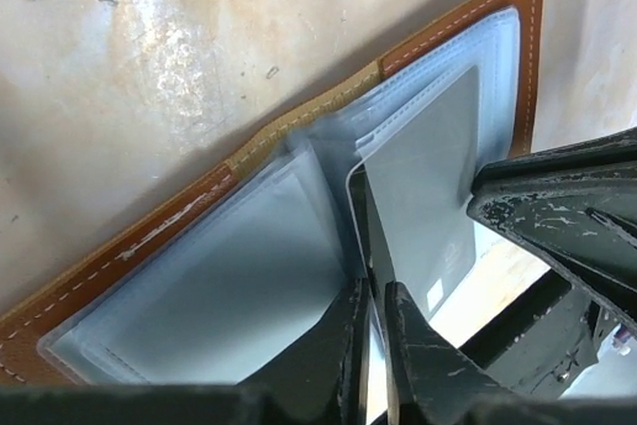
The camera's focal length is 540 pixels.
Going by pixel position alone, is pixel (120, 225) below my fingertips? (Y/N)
N
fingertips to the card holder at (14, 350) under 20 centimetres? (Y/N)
Y
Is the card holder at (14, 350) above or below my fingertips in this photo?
below
